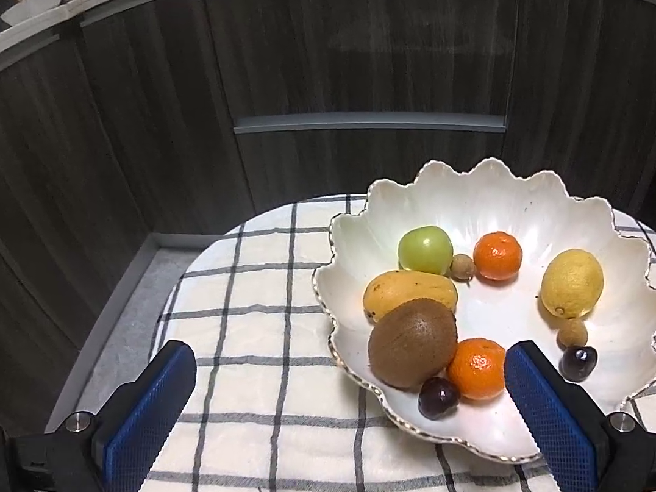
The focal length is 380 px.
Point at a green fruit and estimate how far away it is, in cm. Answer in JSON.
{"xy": [423, 247], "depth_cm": 31.0}
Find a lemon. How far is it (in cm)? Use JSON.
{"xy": [572, 286], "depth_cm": 25.8}
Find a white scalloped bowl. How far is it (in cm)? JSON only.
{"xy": [481, 200], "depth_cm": 36.6}
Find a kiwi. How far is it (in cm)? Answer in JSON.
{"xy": [413, 341], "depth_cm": 22.7}
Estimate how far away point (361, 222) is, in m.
0.329
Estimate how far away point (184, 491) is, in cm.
20.7
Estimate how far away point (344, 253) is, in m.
0.308
